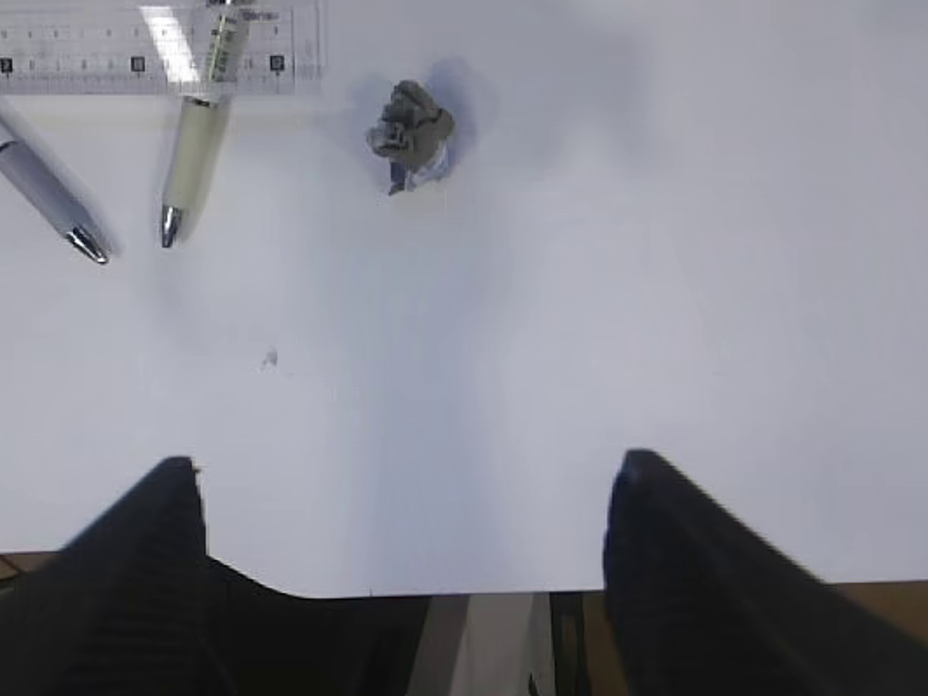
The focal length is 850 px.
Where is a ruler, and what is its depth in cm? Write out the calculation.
Location: (53, 47)
Edge pixels: (95, 0), (98, 92)
Size in the image = sqrt((98 - 95)^2 + (92 - 0)^2) = 92 px
Real size: about 3.4 cm
Distance = focal length * real size / size in the image = 850 * 3.4 / 92 = 31.4 cm
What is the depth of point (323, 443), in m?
0.324
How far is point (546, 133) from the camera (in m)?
0.290
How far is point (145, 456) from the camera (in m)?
0.338
